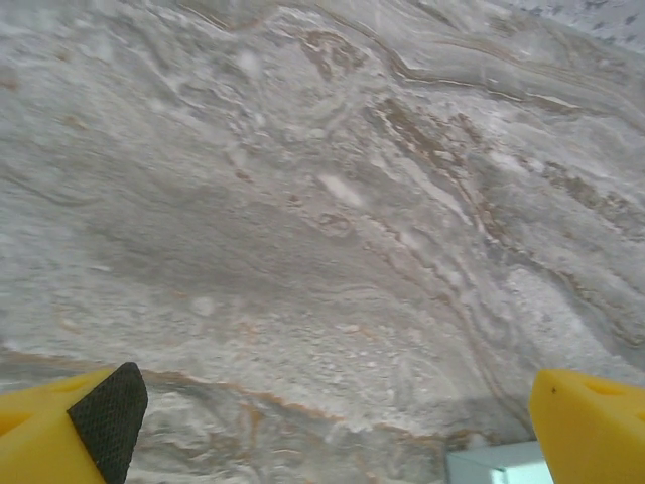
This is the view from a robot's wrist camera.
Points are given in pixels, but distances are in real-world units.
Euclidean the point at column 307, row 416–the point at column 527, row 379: 151mm.
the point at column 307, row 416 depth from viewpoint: 206mm.
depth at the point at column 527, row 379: 258mm.
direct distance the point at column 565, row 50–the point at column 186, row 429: 495mm.
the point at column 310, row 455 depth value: 200mm.
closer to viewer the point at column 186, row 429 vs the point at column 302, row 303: The point at column 186, row 429.
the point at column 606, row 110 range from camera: 403mm.
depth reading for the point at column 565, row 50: 419mm.
